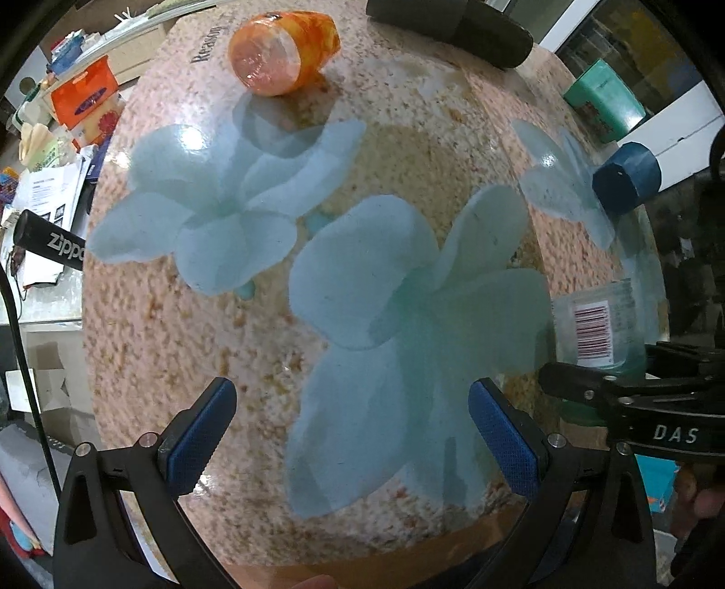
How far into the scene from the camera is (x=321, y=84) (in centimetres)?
16.3

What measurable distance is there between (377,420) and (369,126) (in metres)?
0.18

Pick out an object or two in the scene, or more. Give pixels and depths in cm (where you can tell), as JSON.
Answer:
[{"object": "table", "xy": [408, 150], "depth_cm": 16.3}, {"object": "orange cup", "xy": [283, 47]}, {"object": "teal cup", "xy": [605, 102]}, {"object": "black cylinder", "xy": [448, 22]}, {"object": "dark blue cup", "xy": [627, 177]}]

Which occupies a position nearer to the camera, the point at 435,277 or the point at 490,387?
the point at 490,387

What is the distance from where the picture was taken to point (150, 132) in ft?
0.46

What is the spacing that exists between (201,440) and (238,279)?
0.09 meters

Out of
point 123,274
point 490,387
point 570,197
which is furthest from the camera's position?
point 570,197

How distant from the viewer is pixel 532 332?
16.0cm

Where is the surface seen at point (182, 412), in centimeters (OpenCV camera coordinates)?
(-6.0, 3.8, 7.6)

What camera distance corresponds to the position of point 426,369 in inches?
5.76

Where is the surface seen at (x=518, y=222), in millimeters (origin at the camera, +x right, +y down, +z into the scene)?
(116, -57, 169)

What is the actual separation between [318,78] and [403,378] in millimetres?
222

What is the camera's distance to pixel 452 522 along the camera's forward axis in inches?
5.35

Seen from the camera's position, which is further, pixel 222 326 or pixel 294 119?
pixel 294 119

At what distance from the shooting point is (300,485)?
0.13 m

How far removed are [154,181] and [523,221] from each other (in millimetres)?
258

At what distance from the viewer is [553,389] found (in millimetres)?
123

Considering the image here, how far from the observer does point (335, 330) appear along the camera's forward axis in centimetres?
14.2
